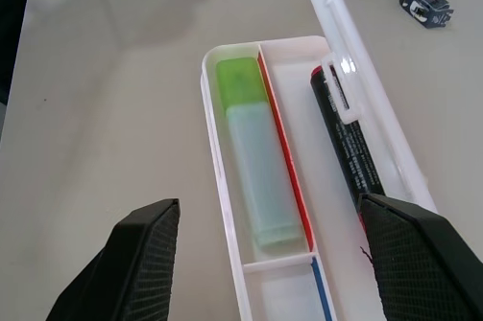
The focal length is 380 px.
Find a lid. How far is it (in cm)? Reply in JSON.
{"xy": [238, 75], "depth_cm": 23.8}
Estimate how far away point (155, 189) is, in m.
0.225
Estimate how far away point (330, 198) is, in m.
0.223
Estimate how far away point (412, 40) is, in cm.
29.2
